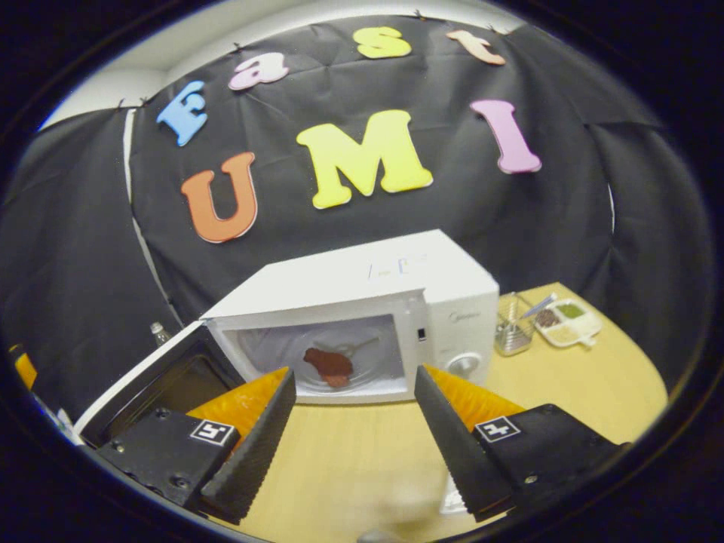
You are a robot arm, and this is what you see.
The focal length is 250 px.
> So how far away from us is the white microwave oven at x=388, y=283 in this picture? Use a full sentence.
The camera sees the white microwave oven at x=388, y=283 at a depth of 300 millimetres.
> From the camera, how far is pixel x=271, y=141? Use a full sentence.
The distance from the camera to pixel x=271, y=141 is 636 millimetres.
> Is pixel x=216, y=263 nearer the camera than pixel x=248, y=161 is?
no
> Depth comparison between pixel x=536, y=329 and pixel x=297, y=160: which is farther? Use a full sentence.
Of pixel x=536, y=329 and pixel x=297, y=160, the camera is farther from pixel x=297, y=160.
